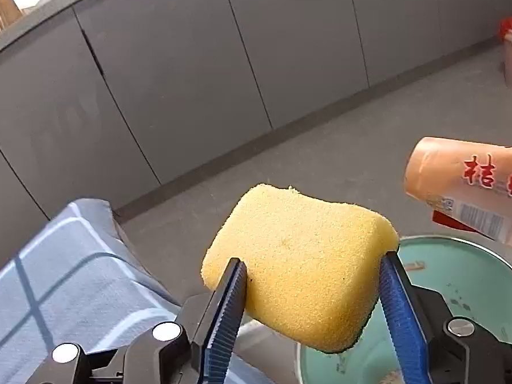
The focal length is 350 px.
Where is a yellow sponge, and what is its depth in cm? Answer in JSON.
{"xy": [312, 255], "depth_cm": 11.5}
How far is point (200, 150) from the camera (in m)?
1.122
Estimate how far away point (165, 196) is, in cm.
115.3
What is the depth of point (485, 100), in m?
1.200
